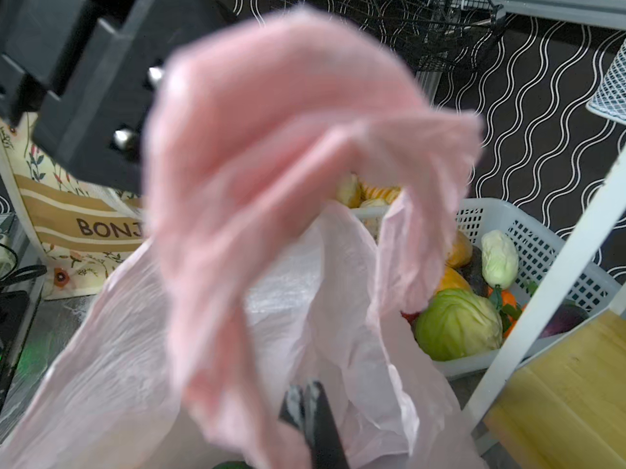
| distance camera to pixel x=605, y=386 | 10.3 inches. |
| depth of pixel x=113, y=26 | 3.4 inches. |
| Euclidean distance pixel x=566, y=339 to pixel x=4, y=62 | 15.5 inches. |
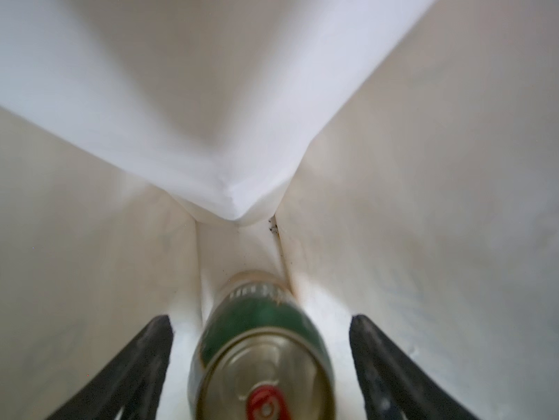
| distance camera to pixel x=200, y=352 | 4.1 inches. |
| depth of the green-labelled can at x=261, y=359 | 3.9 inches. |
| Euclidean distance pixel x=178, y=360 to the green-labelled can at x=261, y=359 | 4.4 inches. |
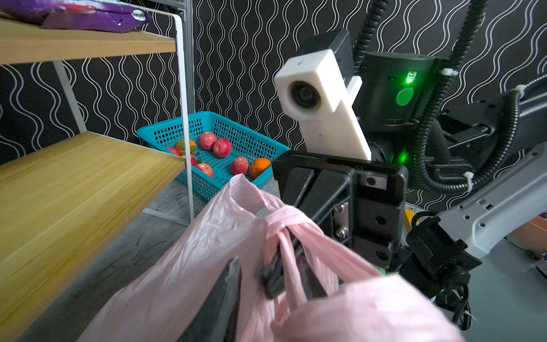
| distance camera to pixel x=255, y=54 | 23.4 inches. |
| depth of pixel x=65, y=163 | 10.8 inches. |
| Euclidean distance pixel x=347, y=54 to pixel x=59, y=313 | 17.9 inches. |
